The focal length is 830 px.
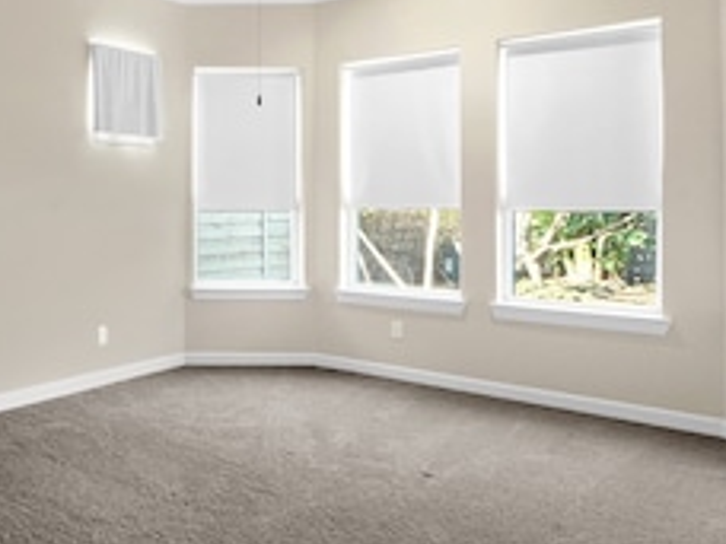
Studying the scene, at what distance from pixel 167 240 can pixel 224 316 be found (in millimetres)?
726

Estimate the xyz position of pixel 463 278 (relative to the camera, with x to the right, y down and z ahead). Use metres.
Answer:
(0.55, 0.01, 5.81)

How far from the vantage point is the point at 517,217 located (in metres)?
5.77

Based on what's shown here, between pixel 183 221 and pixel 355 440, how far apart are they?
7.30 feet

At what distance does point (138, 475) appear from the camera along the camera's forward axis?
3717mm

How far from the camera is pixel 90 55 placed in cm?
497

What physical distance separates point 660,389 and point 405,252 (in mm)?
1686

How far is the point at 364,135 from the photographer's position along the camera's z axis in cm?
612

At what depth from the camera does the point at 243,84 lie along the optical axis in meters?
6.10

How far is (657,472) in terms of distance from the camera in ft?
14.7

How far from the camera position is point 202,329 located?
607 centimetres

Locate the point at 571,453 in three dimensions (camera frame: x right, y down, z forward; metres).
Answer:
(0.92, 0.86, 4.69)

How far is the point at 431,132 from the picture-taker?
5886 millimetres

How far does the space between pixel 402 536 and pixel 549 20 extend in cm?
336

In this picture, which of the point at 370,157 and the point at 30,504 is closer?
the point at 30,504

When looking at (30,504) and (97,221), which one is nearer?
(30,504)

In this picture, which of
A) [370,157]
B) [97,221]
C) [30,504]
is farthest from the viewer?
[370,157]

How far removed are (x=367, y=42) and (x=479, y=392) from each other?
2448 mm

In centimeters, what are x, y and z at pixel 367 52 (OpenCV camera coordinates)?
(-2, -155, 597)

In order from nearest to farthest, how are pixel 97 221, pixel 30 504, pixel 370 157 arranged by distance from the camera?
1. pixel 30 504
2. pixel 97 221
3. pixel 370 157

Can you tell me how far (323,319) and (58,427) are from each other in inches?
95.8

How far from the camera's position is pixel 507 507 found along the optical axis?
3.82 meters
